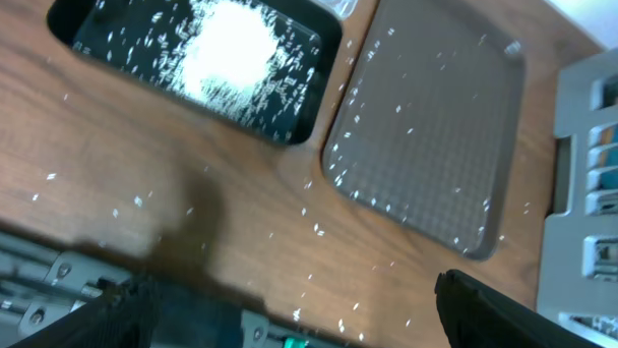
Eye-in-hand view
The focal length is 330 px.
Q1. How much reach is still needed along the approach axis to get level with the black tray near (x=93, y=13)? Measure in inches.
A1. 12.0 inches.

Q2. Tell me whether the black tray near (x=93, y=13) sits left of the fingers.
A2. Yes.

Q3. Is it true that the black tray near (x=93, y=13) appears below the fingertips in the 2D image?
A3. No.

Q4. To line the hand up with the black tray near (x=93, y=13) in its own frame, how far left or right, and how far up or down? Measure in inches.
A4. Left 8.2 inches, up 2.8 inches.

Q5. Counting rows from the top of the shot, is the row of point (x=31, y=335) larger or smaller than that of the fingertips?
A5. Larger.

